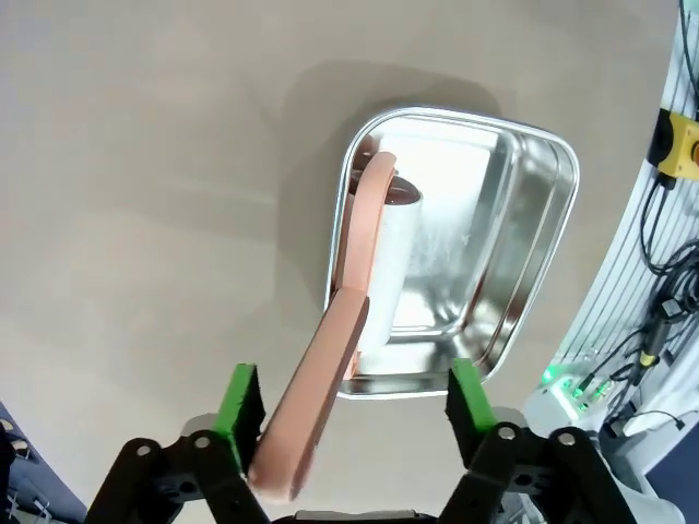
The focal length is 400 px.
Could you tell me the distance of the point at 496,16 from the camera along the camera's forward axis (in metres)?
0.180

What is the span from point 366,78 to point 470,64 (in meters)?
0.060

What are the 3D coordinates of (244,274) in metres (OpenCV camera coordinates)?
(-0.068, 0.004, 0.252)

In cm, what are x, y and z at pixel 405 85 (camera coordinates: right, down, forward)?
(3.1, -9.9, 19.9)

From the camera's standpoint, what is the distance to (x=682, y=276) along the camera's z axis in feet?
1.715

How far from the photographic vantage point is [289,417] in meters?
0.126

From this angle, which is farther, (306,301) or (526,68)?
(306,301)

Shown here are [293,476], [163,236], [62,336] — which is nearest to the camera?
[293,476]

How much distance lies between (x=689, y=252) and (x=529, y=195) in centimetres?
55.1

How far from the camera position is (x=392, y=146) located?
0.714 ft

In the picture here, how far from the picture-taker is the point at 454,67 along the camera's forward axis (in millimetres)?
195

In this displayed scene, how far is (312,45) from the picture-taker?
0.181 metres

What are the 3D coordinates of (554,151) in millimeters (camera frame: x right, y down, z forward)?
(108, -61, 182)

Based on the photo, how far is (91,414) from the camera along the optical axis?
0.316 metres

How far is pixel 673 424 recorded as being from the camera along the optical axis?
2.477 feet

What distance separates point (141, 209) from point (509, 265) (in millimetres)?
235

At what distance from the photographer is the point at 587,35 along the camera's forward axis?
0.186 meters

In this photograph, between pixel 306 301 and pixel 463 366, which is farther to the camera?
pixel 306 301

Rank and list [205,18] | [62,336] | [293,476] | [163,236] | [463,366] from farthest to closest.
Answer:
1. [62,336]
2. [163,236]
3. [205,18]
4. [463,366]
5. [293,476]

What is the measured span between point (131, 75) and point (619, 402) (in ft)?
3.097

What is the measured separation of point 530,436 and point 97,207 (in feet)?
0.821

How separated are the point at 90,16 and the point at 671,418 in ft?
4.277

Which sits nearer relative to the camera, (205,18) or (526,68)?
(205,18)
